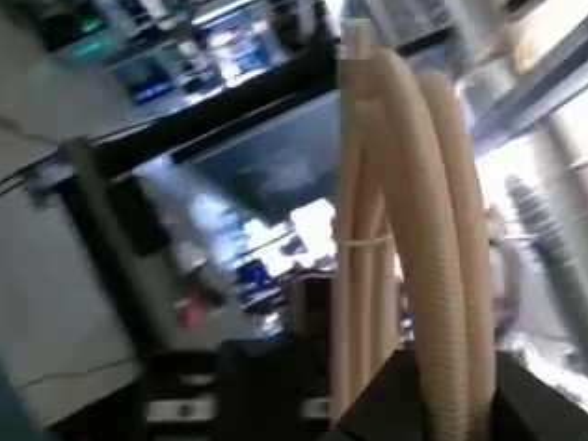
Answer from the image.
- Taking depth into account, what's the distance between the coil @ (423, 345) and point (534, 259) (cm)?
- Around 473.0 centimeters, point to point.
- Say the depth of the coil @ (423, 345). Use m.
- Close to 0.079 meters.
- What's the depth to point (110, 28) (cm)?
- 504.8 centimeters, roughly.
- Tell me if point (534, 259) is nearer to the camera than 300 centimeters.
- No
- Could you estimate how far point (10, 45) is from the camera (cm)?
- About 418.0 centimeters from the camera.
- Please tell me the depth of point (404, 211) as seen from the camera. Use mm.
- 85 millimeters, roughly.
